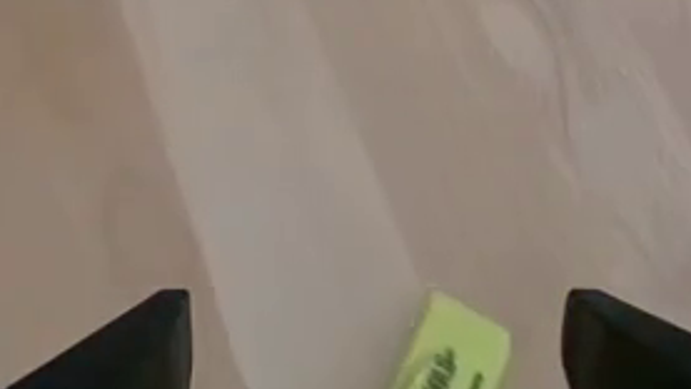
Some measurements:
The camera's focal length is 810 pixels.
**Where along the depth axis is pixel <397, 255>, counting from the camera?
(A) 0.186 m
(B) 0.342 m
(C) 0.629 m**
(A) 0.186 m

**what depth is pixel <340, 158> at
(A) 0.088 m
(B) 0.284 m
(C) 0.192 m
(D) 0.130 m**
(C) 0.192 m

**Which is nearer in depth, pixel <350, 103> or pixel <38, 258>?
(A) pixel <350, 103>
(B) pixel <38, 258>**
(B) pixel <38, 258>

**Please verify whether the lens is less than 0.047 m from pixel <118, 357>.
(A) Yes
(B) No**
(B) No

